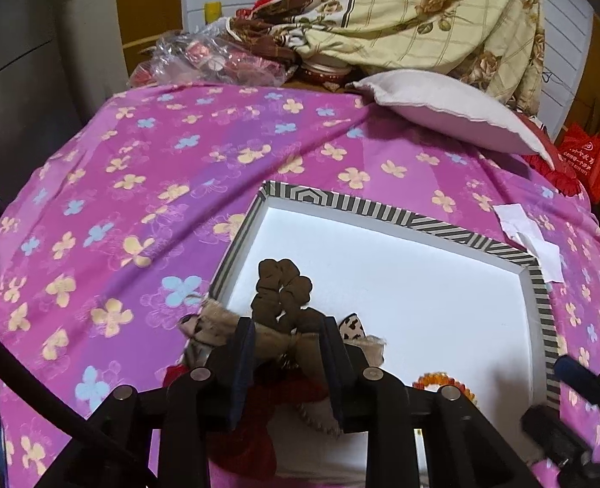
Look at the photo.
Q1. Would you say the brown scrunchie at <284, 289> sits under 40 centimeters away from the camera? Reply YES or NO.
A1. YES

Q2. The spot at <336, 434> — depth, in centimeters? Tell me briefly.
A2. The spot at <336, 434> is at a depth of 14.4 centimeters.

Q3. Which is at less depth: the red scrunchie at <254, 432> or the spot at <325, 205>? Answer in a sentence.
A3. Between the red scrunchie at <254, 432> and the spot at <325, 205>, the one that comes first in depth is the red scrunchie at <254, 432>.

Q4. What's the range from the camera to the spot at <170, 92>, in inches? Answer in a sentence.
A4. The spot at <170, 92> lies at roughly 19.3 inches from the camera.

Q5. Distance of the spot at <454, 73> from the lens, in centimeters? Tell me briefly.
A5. The spot at <454, 73> sits 62.4 centimeters from the camera.

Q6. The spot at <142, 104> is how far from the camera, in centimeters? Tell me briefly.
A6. The spot at <142, 104> sits 42.6 centimeters from the camera.

